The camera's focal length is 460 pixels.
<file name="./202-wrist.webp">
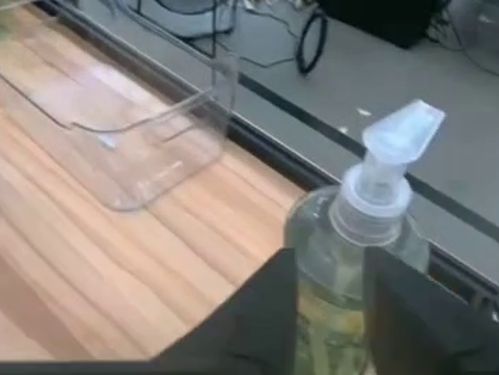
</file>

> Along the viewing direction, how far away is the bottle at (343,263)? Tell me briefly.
The depth is 17.9cm.
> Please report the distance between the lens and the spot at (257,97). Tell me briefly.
205.1cm or so.
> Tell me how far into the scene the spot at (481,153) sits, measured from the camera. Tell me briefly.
Around 190.7cm.
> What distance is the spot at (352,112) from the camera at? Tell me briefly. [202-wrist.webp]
Roughly 202.7cm.
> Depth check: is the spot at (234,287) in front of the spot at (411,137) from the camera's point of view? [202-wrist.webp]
no
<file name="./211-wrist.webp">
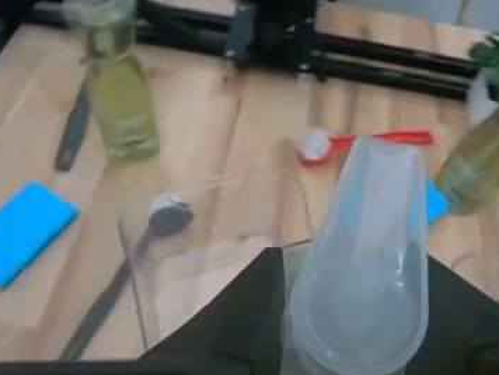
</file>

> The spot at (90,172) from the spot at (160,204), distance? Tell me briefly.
Somewhere around 11.8cm.
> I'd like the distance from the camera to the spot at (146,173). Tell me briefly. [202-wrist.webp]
About 47.5cm from the camera.
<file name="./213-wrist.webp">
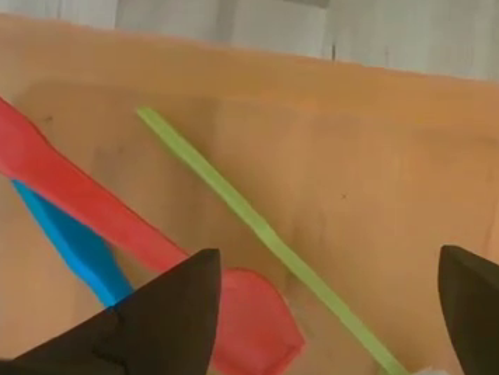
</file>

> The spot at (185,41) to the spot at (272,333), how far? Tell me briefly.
Somewhere around 13.0cm.
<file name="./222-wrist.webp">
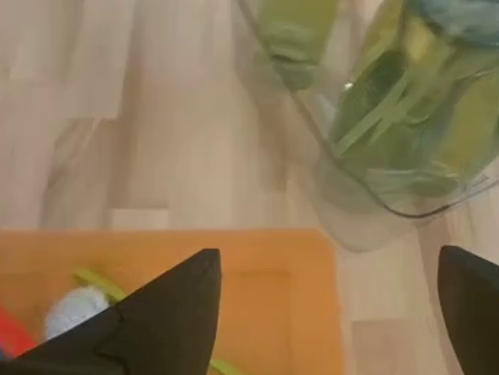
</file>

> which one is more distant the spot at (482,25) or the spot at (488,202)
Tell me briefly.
Farther: the spot at (488,202)
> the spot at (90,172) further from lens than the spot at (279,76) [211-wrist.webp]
no
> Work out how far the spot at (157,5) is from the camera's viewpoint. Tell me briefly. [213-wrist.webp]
Somewhere near 20.4cm.
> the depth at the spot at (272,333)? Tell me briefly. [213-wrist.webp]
Estimated at 17.5cm.
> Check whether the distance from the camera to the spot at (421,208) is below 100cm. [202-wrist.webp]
no
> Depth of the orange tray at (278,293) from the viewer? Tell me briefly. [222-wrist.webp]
Estimated at 33.9cm.
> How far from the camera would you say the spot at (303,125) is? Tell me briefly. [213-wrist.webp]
It's 20.4cm away.
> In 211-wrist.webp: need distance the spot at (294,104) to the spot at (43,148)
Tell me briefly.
Best guess: 32.5cm.
